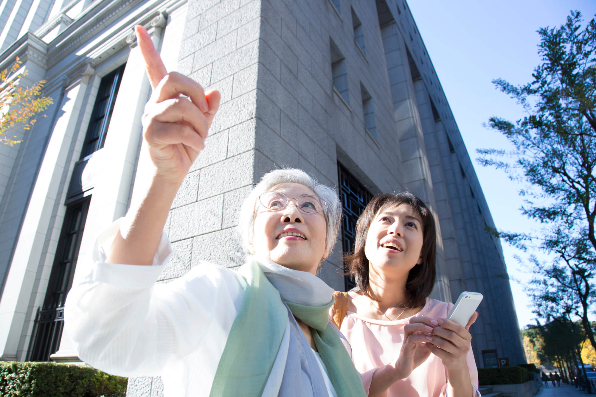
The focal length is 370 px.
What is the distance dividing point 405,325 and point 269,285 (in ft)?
2.50

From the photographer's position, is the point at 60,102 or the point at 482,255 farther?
the point at 482,255

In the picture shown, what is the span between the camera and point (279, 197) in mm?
2029

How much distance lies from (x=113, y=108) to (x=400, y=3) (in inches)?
567

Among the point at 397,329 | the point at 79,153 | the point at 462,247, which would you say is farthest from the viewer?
the point at 462,247

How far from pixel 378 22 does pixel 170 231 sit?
13074 millimetres

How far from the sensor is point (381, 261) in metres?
2.44

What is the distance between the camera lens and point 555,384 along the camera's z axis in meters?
48.0

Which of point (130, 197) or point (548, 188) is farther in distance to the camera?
point (548, 188)

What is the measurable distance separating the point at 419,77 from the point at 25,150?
16.7 meters

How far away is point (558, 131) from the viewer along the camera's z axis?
12273 millimetres

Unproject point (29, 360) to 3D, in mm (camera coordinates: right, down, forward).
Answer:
(-5349, 3225, 7402)

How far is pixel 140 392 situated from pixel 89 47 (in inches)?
430

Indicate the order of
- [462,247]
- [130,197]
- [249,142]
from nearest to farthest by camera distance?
[249,142]
[130,197]
[462,247]

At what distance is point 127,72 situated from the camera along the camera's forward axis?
9.30m

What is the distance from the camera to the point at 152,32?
8547 mm

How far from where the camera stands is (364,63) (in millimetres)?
10414

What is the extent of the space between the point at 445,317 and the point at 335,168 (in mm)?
3923

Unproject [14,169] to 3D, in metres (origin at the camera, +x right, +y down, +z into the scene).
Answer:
(-8.62, -0.89, 11.30)

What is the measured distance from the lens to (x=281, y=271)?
1620 millimetres

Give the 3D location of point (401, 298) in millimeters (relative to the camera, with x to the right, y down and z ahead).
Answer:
(708, 687, 2539)

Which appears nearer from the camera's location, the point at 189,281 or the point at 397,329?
the point at 189,281

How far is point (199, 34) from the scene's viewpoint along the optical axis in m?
5.46
